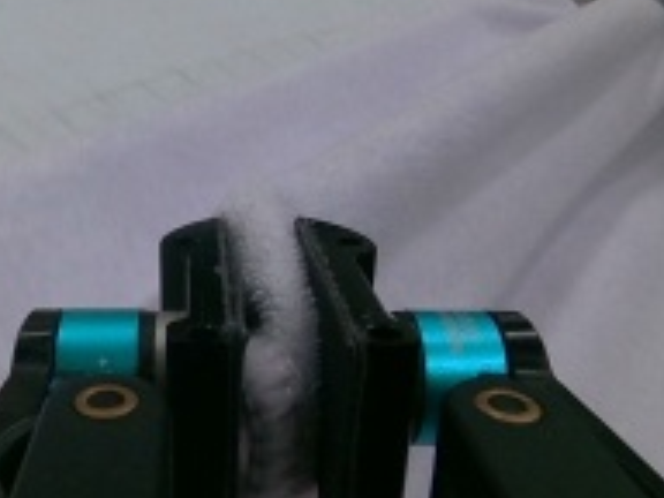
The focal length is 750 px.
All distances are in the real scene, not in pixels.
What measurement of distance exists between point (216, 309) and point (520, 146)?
18.2 centimetres

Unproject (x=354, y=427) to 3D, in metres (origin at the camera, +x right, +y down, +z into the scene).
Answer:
(0.002, 0.018, 0.080)

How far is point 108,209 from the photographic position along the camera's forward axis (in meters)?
0.18

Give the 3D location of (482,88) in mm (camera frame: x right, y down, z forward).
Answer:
(43, -48, 238)

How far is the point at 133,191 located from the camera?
191 mm

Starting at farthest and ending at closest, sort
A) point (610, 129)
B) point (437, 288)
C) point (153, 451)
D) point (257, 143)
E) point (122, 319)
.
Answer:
point (610, 129) → point (257, 143) → point (437, 288) → point (122, 319) → point (153, 451)

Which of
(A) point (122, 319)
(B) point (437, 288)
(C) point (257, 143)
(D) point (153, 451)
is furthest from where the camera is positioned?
(C) point (257, 143)

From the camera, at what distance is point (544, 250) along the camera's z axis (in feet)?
0.85

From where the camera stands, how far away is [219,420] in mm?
78

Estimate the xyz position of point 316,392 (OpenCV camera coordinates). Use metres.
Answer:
(-0.002, 0.017, 0.092)

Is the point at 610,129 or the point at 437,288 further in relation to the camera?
the point at 610,129

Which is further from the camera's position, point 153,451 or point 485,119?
point 485,119

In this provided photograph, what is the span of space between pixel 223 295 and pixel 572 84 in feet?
0.72

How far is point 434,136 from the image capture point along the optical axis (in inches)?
8.15

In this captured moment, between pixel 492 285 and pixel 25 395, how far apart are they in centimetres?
16.2

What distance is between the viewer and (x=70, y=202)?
179 mm

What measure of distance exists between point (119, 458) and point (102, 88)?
0.21 m

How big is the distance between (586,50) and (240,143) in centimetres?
13.6

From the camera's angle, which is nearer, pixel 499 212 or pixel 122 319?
pixel 122 319

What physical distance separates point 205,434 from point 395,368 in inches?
0.82

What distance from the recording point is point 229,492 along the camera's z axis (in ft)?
0.26

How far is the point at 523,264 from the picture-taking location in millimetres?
241

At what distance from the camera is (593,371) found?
0.23 meters
